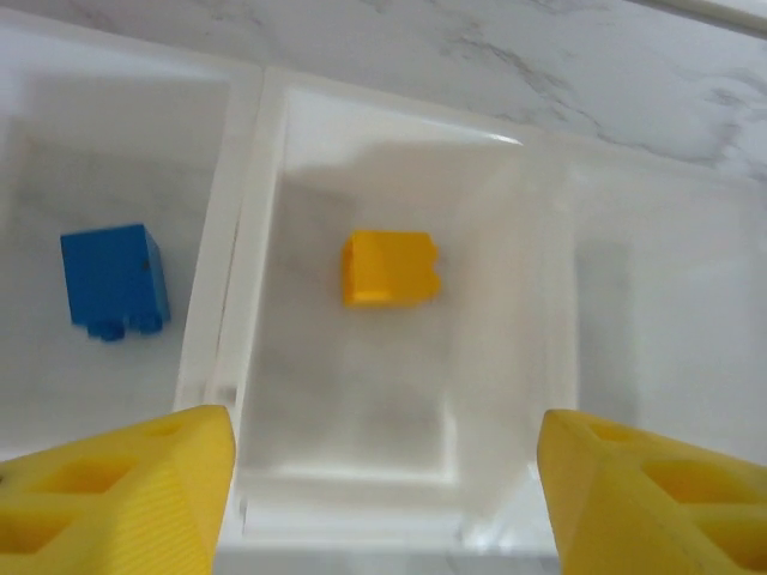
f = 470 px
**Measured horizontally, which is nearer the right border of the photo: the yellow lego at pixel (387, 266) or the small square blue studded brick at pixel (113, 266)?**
The yellow lego.

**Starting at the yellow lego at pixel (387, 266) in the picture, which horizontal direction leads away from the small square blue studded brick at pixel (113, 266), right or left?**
Right.

